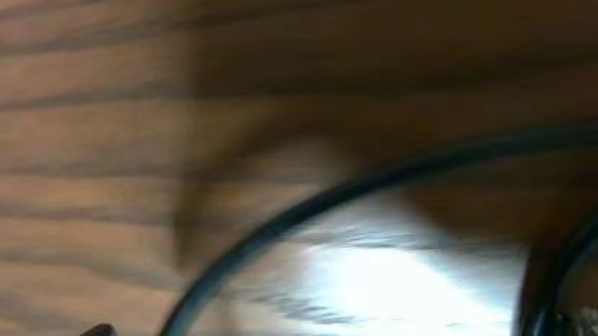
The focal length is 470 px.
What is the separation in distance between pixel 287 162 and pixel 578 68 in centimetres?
5.7

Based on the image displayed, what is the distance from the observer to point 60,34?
10.7 centimetres

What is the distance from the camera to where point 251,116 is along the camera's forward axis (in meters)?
0.099

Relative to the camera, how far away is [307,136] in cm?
9.7

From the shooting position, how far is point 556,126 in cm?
8.2

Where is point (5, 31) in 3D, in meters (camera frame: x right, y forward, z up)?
(-0.067, 0.111, 0.031)

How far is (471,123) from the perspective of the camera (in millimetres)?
87

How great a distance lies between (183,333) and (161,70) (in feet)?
0.218

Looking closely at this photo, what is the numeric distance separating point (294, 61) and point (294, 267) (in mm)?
45

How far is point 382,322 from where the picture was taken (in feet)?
0.338

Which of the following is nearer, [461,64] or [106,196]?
[461,64]

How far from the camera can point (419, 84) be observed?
8.8cm

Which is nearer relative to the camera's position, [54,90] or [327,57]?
[327,57]

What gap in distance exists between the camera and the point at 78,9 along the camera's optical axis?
0.104 meters

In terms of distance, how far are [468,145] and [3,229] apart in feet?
0.398

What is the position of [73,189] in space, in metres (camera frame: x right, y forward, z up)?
(-0.056, 0.118, -0.005)

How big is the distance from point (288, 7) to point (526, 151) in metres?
0.052

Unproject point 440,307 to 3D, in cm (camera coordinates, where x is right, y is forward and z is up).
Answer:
(3.1, 9.8, -3.0)

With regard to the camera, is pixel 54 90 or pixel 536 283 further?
pixel 54 90

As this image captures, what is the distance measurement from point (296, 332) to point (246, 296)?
0.015m

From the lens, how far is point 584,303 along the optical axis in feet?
0.291
